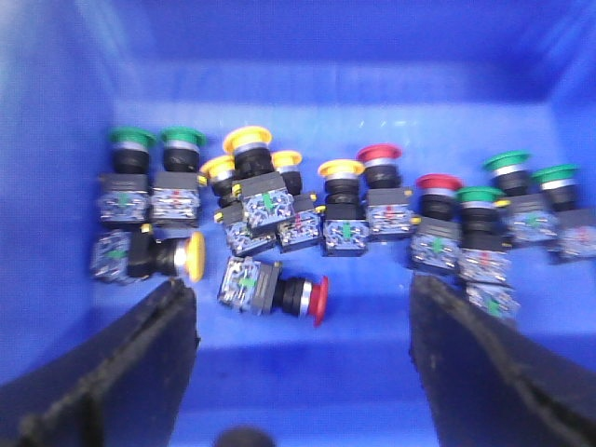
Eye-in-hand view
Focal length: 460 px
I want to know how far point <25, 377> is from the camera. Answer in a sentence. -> The image puts point <25, 377> at a depth of 2.7 inches.
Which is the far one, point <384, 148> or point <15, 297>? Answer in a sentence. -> Of point <384, 148> and point <15, 297>, the camera is farther from point <384, 148>.
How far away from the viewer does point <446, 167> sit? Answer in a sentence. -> The range from the camera to point <446, 167> is 15.9 inches.
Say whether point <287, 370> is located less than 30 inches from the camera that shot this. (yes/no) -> yes
